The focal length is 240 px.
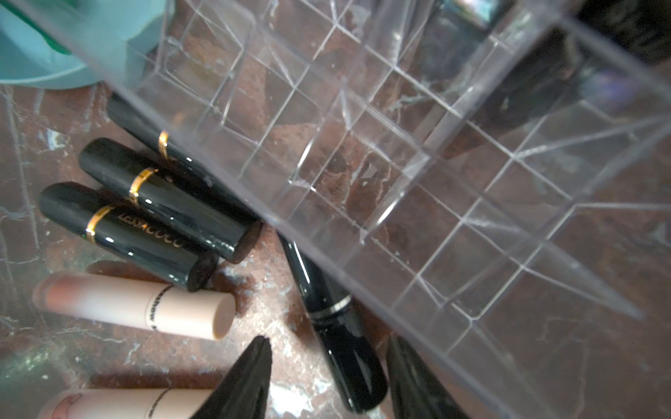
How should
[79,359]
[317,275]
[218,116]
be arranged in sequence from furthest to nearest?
[79,359], [218,116], [317,275]

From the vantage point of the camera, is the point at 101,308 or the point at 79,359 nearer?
the point at 101,308

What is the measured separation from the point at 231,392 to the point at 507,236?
109 millimetres

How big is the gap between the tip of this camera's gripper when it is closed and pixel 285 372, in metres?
0.033

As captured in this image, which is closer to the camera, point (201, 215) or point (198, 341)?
point (201, 215)

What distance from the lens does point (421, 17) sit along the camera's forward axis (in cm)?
9.2

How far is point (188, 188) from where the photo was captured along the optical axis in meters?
0.098

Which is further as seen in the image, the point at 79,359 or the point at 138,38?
the point at 79,359

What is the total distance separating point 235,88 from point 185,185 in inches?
1.78

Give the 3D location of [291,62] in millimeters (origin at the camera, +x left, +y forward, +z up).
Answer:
(15, 101, 59)

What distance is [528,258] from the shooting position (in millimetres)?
94

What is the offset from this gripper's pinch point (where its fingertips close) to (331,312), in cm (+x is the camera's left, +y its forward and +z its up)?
(-0.1, -0.9, 1.6)

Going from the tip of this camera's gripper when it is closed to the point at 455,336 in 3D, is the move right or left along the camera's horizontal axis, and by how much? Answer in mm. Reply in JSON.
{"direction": "right", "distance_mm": 53}

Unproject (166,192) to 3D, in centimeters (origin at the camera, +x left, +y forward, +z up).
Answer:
(6.5, 9.6, 0.7)

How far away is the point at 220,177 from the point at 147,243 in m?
0.042

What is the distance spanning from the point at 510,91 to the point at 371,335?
10.8cm

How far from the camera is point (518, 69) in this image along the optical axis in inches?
3.48

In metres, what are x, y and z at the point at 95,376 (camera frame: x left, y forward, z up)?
(0.126, 0.128, -0.084)

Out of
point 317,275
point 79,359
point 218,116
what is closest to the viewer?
point 317,275

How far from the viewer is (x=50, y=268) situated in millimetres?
129

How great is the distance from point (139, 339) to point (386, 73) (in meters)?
0.169

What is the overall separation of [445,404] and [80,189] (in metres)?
0.160

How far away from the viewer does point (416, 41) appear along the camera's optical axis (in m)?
0.093

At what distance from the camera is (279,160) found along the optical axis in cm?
10.5

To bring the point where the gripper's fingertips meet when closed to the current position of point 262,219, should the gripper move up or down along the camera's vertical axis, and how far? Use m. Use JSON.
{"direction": "up", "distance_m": 0.047}

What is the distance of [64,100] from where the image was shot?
0.122 meters

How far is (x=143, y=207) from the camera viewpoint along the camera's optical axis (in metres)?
0.098
